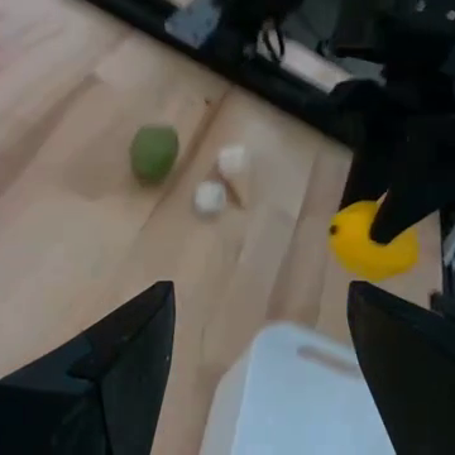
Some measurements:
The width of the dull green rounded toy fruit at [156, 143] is 4.3 centimeters.
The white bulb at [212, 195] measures 3.0 centimeters across.
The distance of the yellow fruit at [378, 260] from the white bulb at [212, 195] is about 18.6 centimeters.
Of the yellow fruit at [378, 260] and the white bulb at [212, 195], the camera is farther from the white bulb.
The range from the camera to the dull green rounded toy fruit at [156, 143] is 37.8 centimeters.
